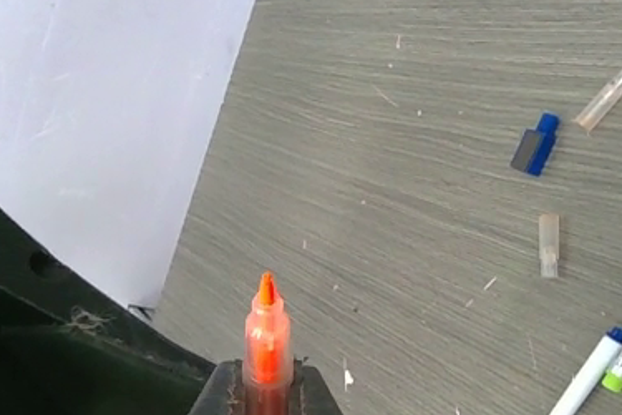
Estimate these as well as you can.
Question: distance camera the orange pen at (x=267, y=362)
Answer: 12.8 cm

